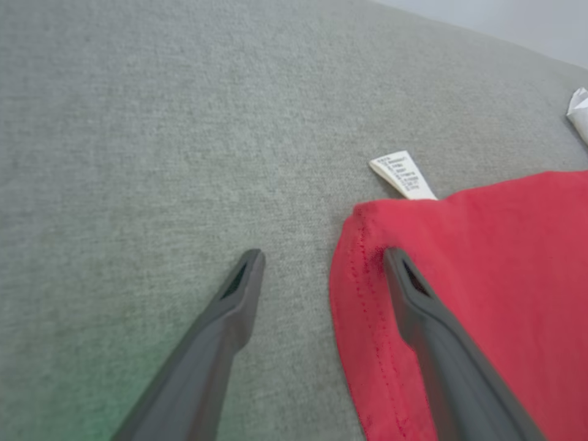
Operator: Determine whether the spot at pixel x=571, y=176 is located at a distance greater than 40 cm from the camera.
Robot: No.
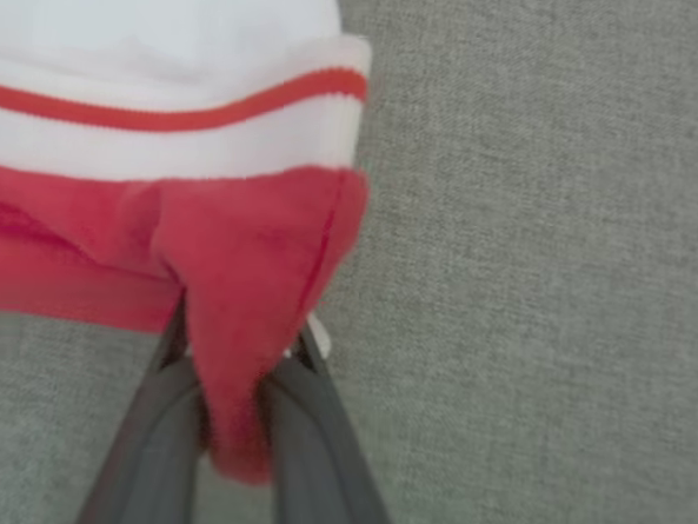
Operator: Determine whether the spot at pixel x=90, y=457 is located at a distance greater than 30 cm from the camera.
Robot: No.
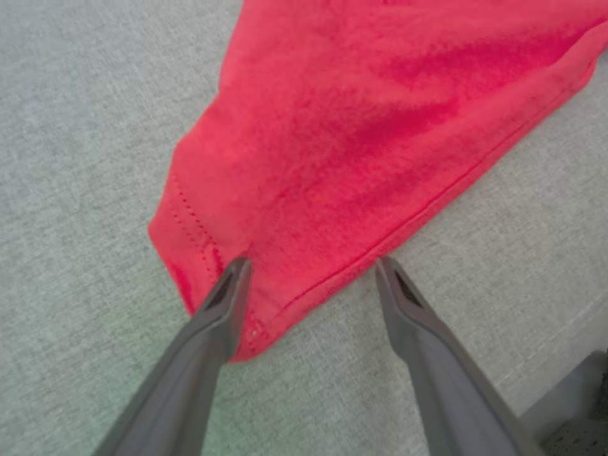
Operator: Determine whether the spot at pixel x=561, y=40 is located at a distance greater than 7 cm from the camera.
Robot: Yes.
